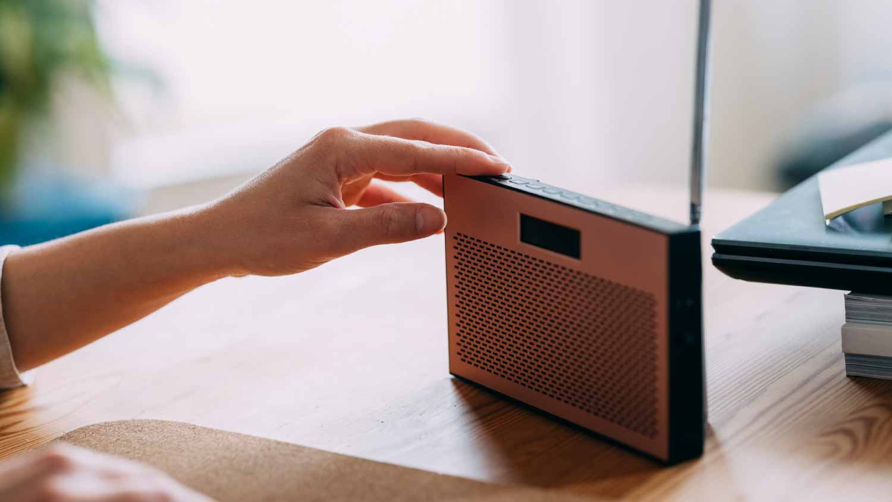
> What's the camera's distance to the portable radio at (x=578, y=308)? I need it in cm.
69.5 centimeters
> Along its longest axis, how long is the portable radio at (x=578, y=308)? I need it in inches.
6.9 inches
